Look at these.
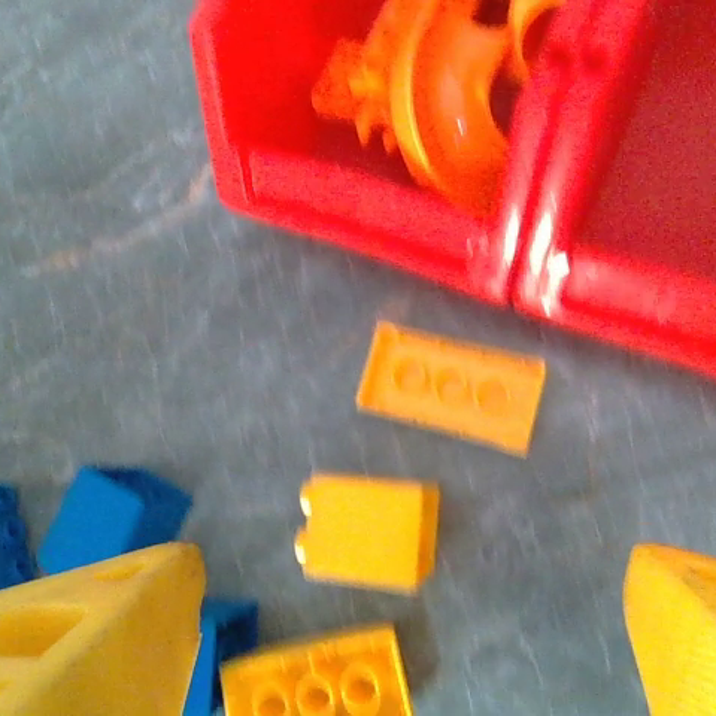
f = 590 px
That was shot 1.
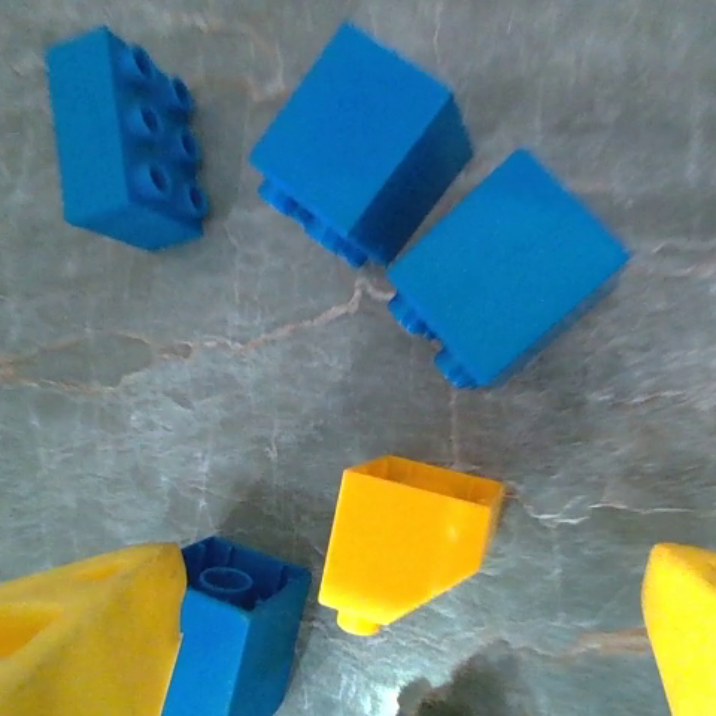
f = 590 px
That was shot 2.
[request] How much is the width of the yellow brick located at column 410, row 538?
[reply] 31 mm
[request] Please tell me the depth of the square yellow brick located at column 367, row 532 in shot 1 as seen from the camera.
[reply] 189 mm
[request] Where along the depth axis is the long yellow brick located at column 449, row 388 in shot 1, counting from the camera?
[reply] 213 mm
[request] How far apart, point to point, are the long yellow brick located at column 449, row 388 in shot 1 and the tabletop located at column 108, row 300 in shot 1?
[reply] 166 mm
